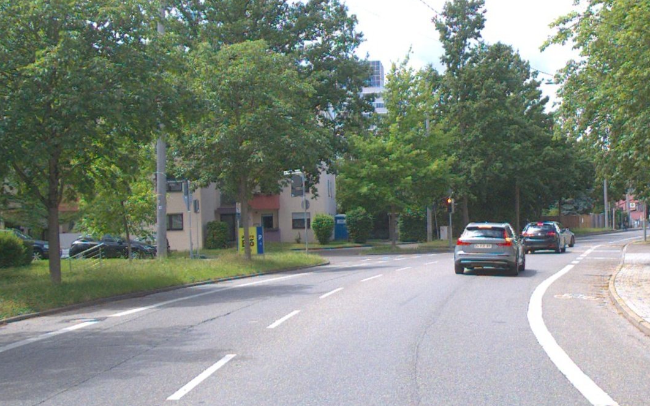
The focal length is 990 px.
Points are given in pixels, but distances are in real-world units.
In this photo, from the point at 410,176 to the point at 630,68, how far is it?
38909 mm

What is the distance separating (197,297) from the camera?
23235mm

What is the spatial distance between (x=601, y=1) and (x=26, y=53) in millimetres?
13038

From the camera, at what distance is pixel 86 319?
59.7 ft

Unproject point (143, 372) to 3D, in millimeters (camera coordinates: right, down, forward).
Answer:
(-1933, 1729, 10739)

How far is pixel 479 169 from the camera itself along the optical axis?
68342mm

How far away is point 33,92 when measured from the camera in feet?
84.9

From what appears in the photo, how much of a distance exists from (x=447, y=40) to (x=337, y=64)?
1110cm

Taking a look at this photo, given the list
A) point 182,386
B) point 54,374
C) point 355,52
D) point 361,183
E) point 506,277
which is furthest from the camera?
point 355,52

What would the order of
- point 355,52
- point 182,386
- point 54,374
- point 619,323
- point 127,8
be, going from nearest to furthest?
point 182,386, point 54,374, point 619,323, point 127,8, point 355,52

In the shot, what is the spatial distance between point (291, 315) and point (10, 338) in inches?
175

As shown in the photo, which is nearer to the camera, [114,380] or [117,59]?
[114,380]

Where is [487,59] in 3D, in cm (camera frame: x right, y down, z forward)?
(1184, -991, 7132)

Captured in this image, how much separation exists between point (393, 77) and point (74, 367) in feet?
167

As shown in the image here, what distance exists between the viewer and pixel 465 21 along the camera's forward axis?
73.0 meters

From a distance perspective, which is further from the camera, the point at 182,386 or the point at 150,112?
the point at 150,112

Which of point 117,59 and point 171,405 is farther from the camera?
point 117,59

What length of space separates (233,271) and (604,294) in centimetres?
1415

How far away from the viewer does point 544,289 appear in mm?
23031

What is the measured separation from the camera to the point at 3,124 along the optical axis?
20982 mm

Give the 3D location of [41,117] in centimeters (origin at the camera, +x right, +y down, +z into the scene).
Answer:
(-702, -202, 2533)

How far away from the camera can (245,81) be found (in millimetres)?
37014

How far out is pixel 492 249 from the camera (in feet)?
91.8
